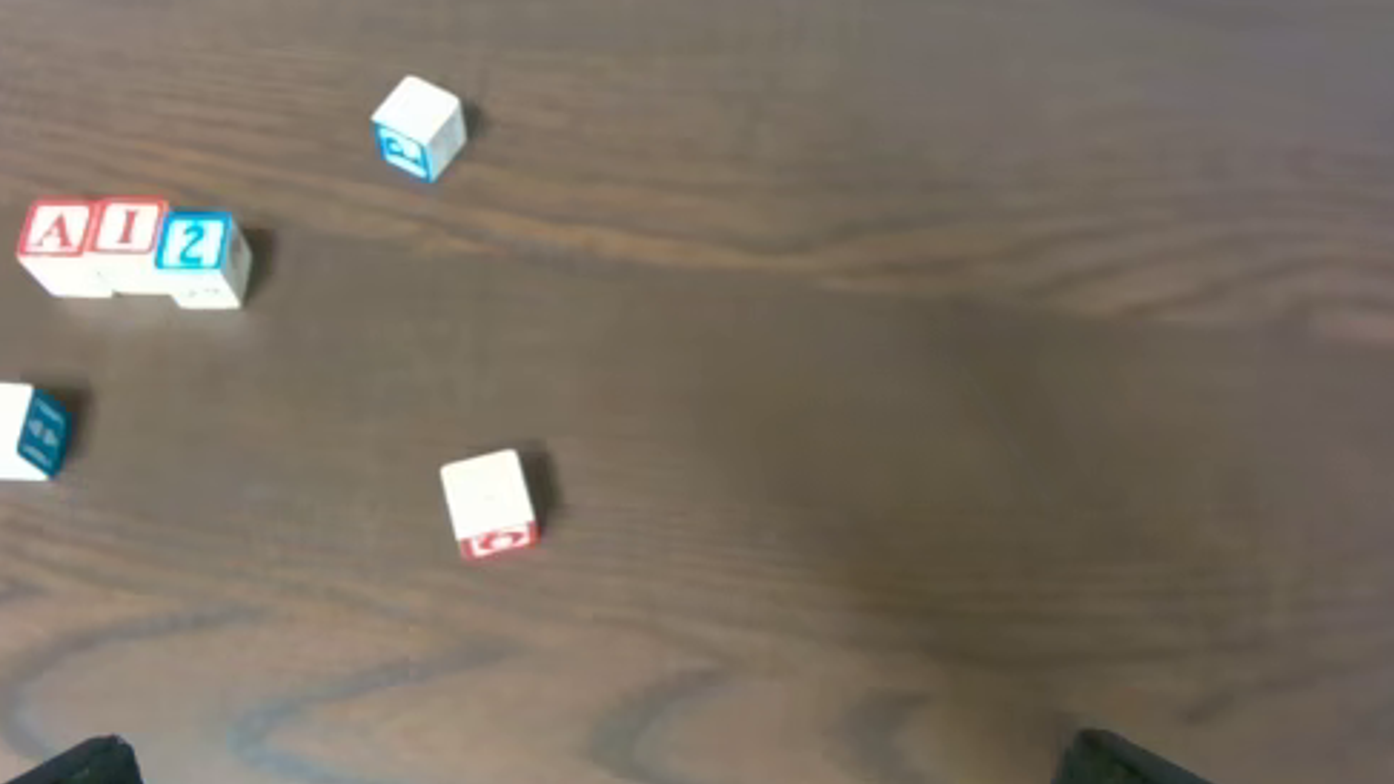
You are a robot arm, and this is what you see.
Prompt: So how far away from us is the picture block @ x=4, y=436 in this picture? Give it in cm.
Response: 36.2 centimetres

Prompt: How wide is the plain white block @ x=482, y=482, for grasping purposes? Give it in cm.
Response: 3.0 centimetres

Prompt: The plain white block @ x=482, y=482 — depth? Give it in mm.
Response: 357 millimetres

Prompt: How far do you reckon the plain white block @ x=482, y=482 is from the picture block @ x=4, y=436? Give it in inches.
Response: 7.5 inches

